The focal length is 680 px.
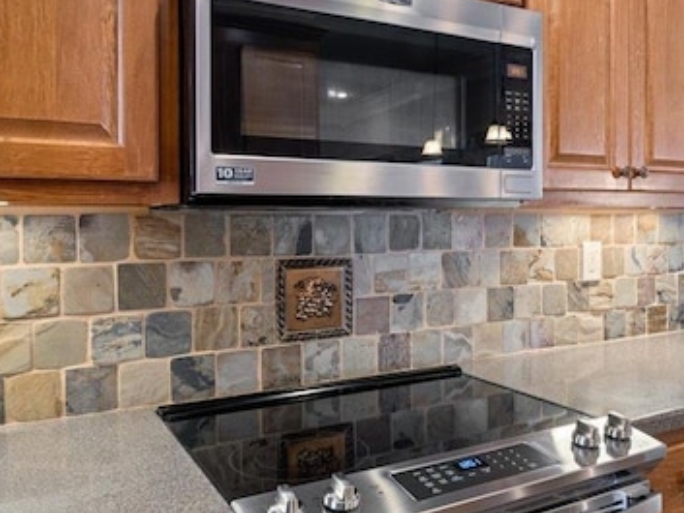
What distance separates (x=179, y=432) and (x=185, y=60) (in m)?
0.71

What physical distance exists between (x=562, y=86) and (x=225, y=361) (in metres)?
1.01

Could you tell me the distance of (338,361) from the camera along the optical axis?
1684mm

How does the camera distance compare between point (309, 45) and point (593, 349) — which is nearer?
point (309, 45)

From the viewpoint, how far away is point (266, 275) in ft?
5.23

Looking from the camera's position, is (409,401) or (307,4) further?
(409,401)

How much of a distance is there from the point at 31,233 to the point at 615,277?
1639 mm

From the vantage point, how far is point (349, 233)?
66.4 inches

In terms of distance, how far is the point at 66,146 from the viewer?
112cm

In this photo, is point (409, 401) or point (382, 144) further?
point (409, 401)

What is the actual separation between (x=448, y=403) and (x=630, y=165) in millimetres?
767

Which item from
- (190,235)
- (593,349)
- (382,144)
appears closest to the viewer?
(382,144)

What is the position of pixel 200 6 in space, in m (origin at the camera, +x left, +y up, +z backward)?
(0.23, 0.41, -1.12)

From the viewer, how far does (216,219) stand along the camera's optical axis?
5.05 ft

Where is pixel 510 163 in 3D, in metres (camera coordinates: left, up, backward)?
(-0.36, 0.20, -1.41)

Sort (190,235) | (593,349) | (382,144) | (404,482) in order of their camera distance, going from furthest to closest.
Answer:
(593,349), (190,235), (382,144), (404,482)

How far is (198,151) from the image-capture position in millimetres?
1126

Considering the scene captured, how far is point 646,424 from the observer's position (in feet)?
4.40

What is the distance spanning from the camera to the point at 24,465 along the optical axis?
3.89 feet

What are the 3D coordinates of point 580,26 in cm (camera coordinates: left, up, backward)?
(-58, 56, -160)

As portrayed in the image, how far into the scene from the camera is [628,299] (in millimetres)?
2134

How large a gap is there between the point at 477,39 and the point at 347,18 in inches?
11.8

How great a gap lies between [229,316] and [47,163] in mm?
577
